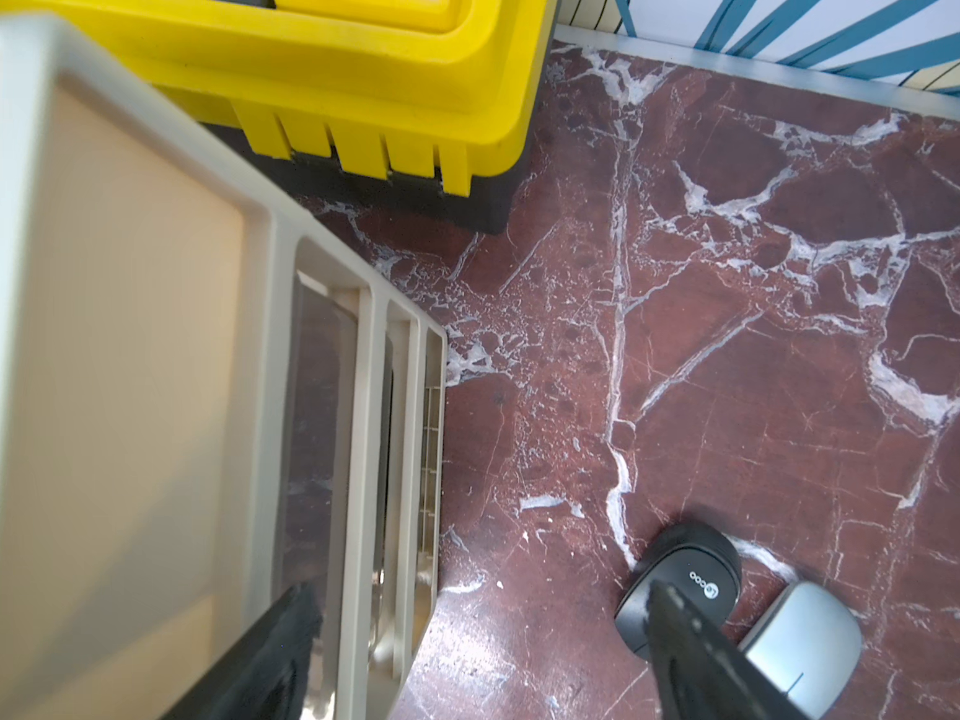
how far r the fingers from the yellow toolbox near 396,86 18.5 centimeters.
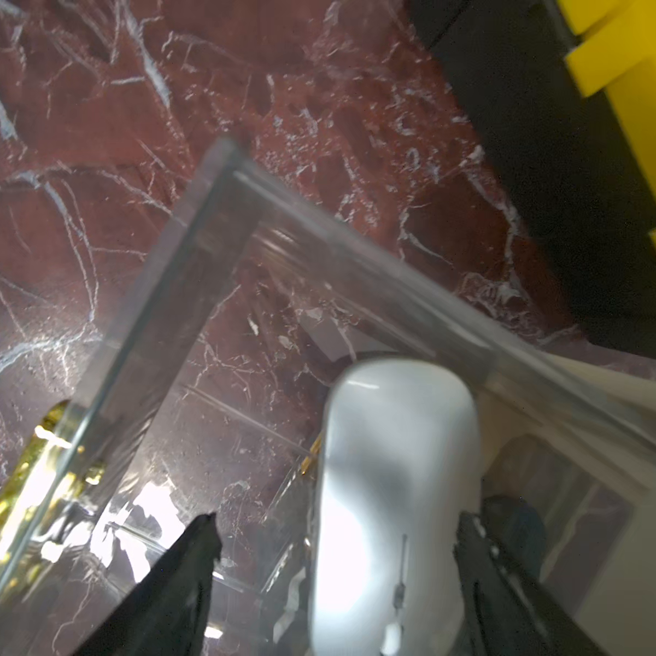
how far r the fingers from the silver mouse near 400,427 4.4 centimeters.
